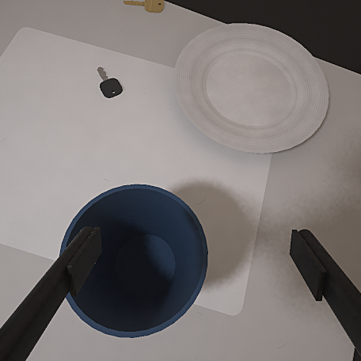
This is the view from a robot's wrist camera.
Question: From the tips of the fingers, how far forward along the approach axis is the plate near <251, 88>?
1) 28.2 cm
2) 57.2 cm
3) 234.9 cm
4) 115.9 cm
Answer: 1)

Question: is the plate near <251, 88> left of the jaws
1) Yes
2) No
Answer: 2)

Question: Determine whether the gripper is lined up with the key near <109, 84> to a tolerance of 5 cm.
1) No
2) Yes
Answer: 1)

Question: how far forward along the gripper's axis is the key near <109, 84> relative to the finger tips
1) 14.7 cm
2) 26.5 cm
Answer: 2)

